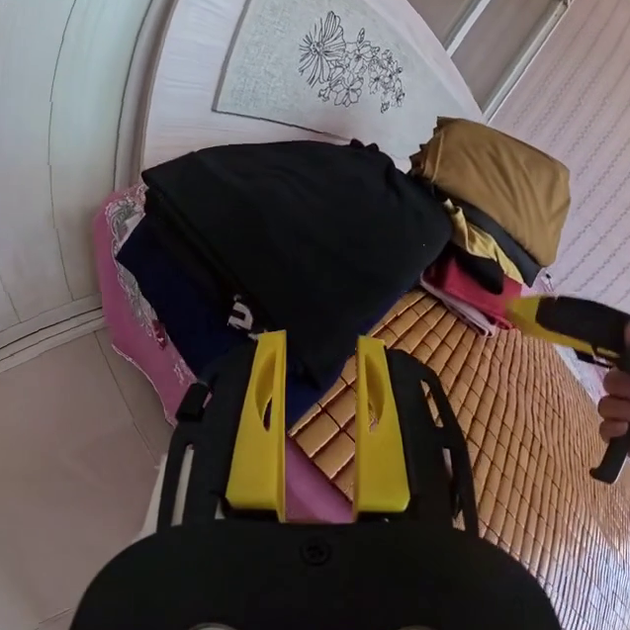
In this image, the depth of the spot at pixel [499, 500] is roughly 10.4in.
The vector from the spot at pixel [512, 127] to the spot at pixel [481, 325] has a length of 82.7in.
Seen from the camera, the spot at pixel [512, 127] lies at a depth of 59.8in.
